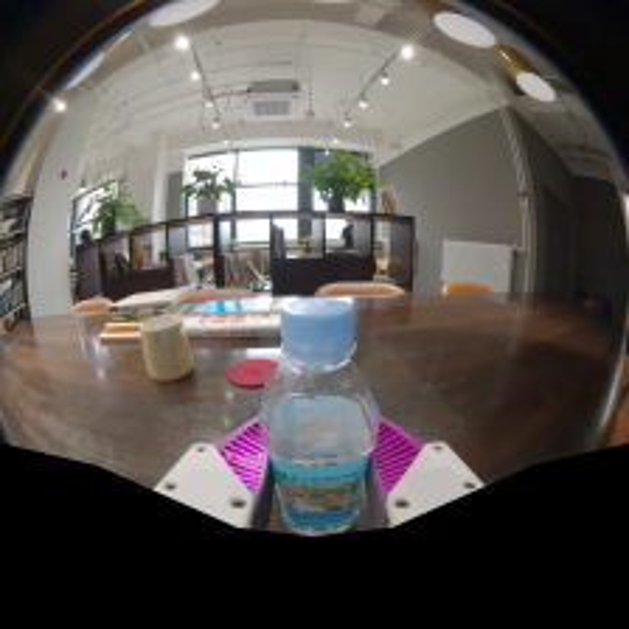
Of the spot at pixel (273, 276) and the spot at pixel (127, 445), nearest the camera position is the spot at pixel (127, 445).
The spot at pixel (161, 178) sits 4.50 m from the camera.
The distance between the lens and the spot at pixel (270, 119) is 3.05 m.
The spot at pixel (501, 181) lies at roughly 2.07 m from the camera.
